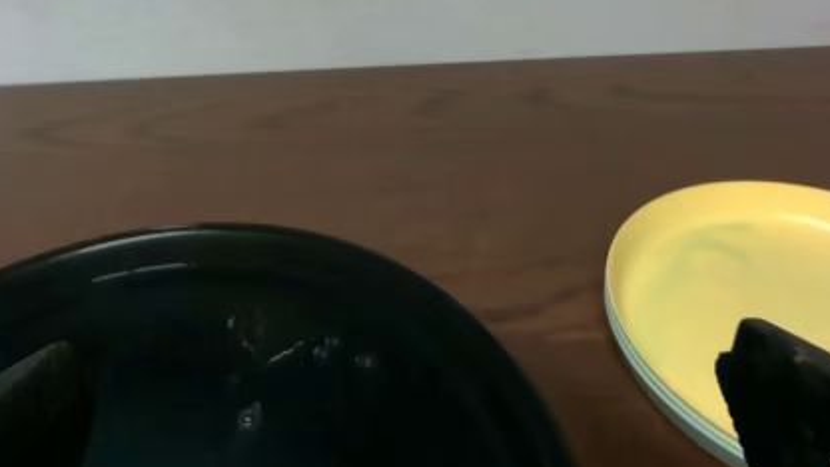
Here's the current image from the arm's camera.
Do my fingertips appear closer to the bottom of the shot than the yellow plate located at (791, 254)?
Yes.
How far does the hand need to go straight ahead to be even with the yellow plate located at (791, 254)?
Close to 9 inches.
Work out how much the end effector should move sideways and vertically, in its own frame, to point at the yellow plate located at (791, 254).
The gripper should go 9 inches to the right and 5 inches down.
